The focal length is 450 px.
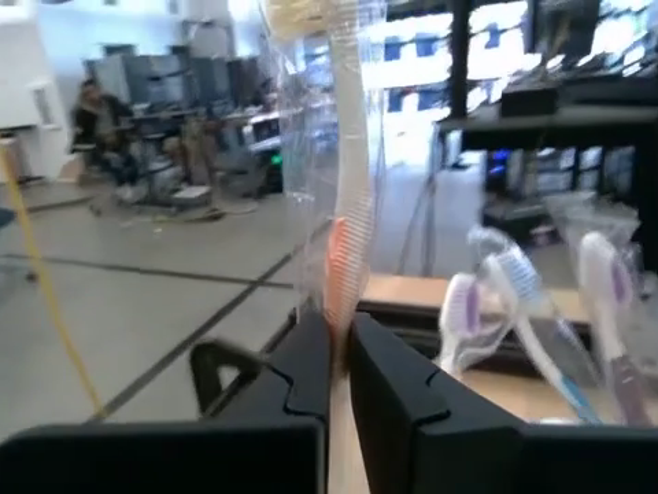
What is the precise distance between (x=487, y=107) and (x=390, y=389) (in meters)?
1.02

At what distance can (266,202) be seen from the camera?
4.37m

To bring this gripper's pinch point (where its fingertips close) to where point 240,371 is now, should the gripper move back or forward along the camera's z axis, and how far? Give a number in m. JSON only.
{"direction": "forward", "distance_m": 0.268}

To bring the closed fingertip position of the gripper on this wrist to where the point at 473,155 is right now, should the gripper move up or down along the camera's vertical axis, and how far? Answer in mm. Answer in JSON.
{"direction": "up", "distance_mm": 209}

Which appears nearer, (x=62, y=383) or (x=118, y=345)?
(x=62, y=383)

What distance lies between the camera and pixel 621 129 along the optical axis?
791mm

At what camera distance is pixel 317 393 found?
6.6 centimetres

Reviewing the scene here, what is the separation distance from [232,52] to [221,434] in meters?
5.32

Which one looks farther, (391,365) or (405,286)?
(405,286)

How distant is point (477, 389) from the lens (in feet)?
1.20

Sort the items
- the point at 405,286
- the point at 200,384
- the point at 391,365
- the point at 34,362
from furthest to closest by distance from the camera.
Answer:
the point at 34,362 → the point at 405,286 → the point at 200,384 → the point at 391,365

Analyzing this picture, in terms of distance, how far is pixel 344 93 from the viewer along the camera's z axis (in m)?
0.09

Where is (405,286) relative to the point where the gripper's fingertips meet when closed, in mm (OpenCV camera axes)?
(89, 28, 439)

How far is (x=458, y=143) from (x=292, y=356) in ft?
3.11

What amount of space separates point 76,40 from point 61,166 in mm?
1401

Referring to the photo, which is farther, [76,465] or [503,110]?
[503,110]

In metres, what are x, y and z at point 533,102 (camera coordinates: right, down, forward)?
(0.388, -0.275, 0.872)

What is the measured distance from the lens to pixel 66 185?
5092 mm

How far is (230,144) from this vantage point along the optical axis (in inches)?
176.53

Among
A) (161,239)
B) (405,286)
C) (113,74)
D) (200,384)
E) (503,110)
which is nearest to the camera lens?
(200,384)

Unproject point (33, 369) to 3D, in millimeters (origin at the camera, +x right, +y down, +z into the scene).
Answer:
(-1355, 563, 1919)

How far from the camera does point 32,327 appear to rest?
7.554 ft

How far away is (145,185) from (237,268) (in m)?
2.11

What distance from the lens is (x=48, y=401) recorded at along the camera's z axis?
5.578 ft

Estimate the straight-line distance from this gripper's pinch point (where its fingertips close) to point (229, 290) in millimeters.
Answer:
2514

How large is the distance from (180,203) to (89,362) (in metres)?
2.51

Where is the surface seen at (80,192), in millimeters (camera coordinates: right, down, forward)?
(-2836, -616, 4843)
